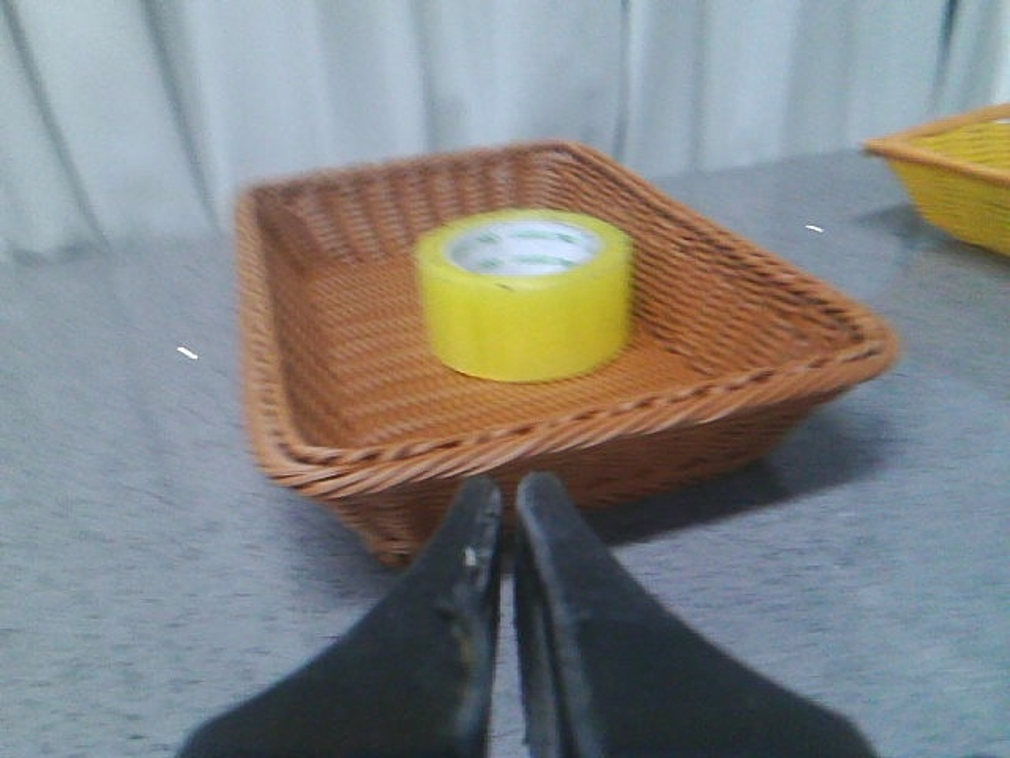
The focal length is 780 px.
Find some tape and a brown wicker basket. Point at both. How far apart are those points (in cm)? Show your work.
Tape: at (524, 288), depth ≈ 34.8 cm
Brown wicker basket: at (363, 422), depth ≈ 35.0 cm
Gap in the image plane ≈ 9.4 cm
Depth gap = 35.0 − 34.8 = 0.2 cm
Distance = √(gap in the image plane² + depth gap²) = √(9.4² + 0.2²) = 9.4 cm
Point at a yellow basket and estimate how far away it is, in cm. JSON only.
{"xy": [952, 161], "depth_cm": 48.3}
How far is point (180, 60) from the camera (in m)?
0.54
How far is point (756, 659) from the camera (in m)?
0.25
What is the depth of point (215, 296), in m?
0.51
